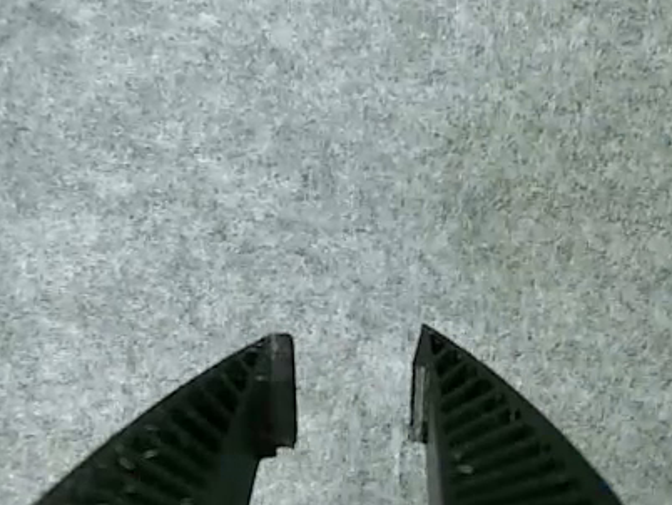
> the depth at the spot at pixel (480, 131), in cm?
About 20.3 centimeters.
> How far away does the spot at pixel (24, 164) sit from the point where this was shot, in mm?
About 195 millimeters.
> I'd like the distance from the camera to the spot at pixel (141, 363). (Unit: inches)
About 7.9 inches.
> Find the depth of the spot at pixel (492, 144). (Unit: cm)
About 20.4 centimeters.
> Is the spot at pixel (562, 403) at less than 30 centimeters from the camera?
Yes.
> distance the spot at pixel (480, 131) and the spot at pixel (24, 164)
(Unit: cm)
About 12.0 centimeters.
